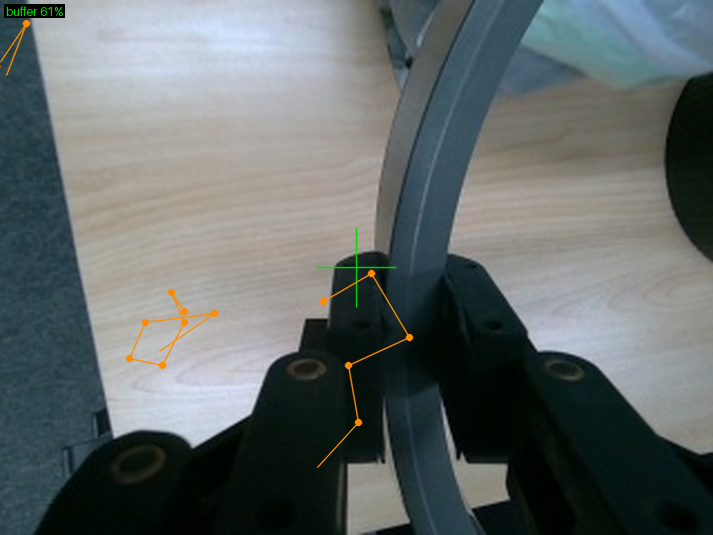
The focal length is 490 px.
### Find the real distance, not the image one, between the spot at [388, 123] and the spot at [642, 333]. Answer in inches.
10.1

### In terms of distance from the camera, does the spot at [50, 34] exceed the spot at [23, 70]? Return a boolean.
False

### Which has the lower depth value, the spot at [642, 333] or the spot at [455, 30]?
spot at [455, 30]

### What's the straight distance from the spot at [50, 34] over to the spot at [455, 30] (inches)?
12.6

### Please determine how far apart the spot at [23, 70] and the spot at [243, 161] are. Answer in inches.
31.1

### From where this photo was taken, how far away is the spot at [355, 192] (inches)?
13.2

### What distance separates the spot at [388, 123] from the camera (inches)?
13.2

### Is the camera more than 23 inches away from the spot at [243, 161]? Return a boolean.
False

